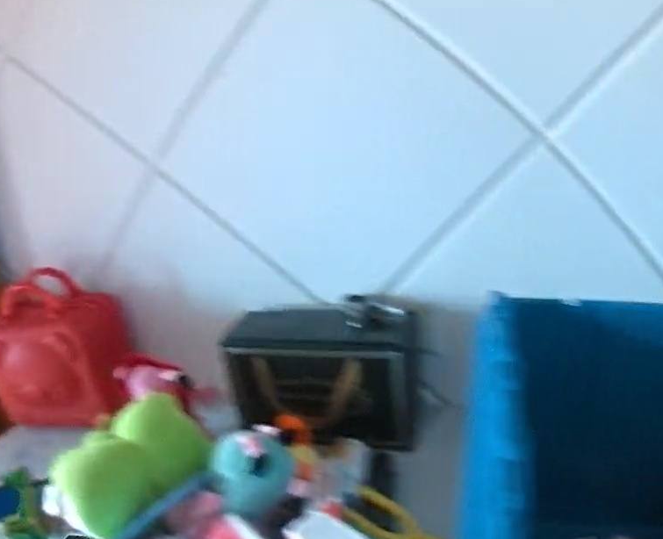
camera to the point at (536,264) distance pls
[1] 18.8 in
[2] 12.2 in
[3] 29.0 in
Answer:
3
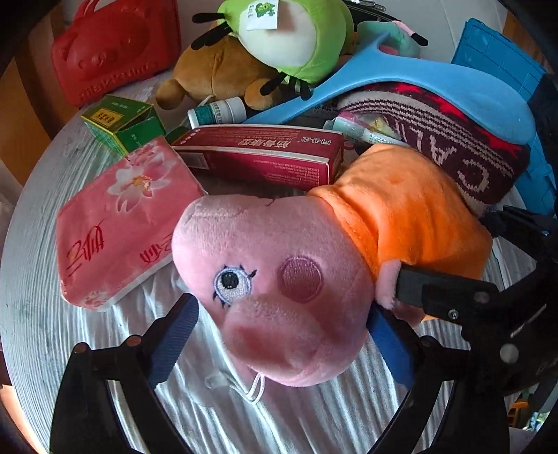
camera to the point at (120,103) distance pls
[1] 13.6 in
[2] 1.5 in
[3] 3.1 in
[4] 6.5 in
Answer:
4
